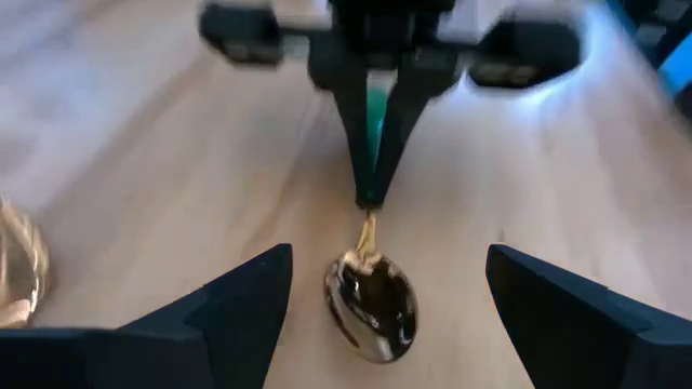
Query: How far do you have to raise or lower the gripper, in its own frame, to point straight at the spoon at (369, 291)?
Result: 1.1 in down.
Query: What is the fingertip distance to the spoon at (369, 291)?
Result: 1.4 in.
